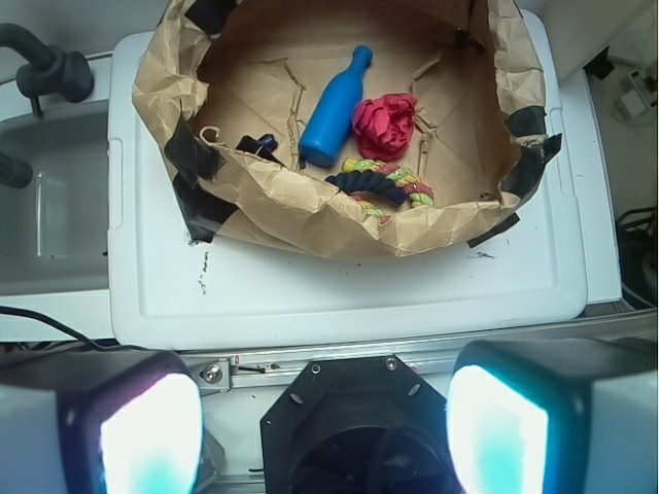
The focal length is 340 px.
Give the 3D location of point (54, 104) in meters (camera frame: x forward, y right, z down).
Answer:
(0.288, -0.236, -0.134)

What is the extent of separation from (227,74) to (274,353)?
0.225m

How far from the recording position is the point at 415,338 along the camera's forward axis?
0.262m

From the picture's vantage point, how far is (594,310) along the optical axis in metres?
0.267

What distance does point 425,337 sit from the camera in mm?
262

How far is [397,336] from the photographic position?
260 millimetres

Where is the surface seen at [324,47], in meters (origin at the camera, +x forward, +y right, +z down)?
(0.273, 0.010, -0.168)

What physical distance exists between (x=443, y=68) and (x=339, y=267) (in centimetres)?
18.6

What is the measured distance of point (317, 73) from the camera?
0.272 m

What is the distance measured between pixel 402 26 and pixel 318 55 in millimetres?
75

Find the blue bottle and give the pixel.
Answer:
(334, 106)

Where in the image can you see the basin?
(51, 206)

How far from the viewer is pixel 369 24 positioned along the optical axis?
0.271 m

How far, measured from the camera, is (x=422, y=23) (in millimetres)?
272

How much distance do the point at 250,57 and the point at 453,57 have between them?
0.168 meters

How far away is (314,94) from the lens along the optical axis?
0.887 feet
